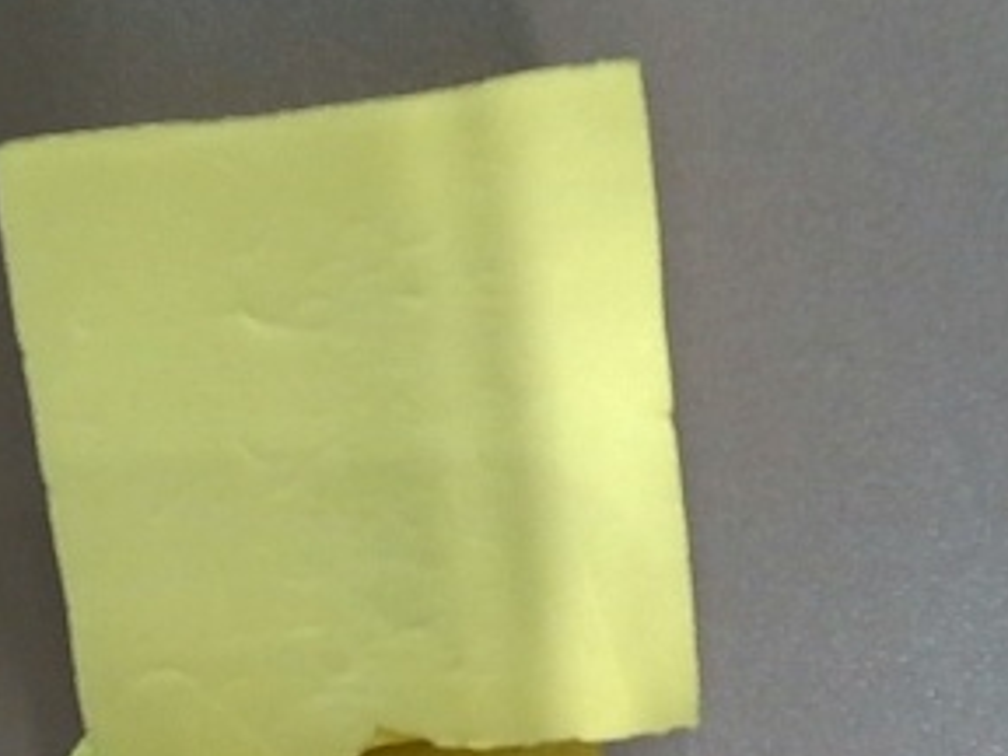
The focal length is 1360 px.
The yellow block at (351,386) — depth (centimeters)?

12.6 cm

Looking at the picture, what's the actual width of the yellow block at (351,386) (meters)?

0.059 m

